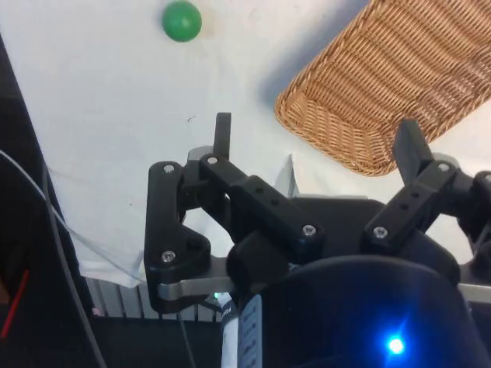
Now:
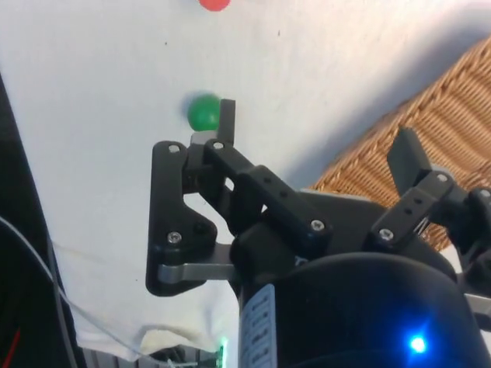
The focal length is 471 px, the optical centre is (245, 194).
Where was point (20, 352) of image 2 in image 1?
[29, 289]
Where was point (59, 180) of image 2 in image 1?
[48, 99]
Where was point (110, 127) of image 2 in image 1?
[91, 41]
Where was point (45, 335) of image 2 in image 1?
[52, 274]
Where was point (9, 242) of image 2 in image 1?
[14, 189]
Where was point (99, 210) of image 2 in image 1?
[89, 131]
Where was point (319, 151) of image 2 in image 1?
[294, 59]
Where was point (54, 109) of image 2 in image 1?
[37, 24]
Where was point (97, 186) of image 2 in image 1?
[84, 105]
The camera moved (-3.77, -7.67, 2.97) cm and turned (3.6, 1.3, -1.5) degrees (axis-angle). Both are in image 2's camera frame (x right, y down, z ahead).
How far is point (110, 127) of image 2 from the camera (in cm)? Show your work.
Same point in image 1: (91, 41)
Lens distortion: small
With the camera's turn undone = (91, 41) rotated by (-3.6, -1.3, 1.5) degrees = (86, 68)
Disparity in y = 68 - 127 = -59 px
Pixels from centre = 68 - 194 = -126 px
Depth = (focal length * move down - pixels from centre * move ahead) / disparity = (471 * (-7.67) - (-126) * 2.97) / (-59) = (-3612.57 - (-374.22)) / (-59) = -3238.35 / (-59) = 54.9 cm
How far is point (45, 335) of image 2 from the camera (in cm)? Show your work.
Same point in image 1: (52, 274)
Lens distortion: small
With the camera's turn undone = (52, 274) rotated by (-3.6, -1.3, 1.5) degrees = (34, 300)
Disparity in y = 300 - 335 = -35 px
Pixels from centre = 300 - 194 = 106 px
Depth = (focal length * move down - pixels from centre * move ahead) / disparity = (471 * (-7.67) - 106 * 2.97) / (-35) = (-3612.57 - 314.82) / (-35) = -3927.39 / (-35) = 112.2 cm
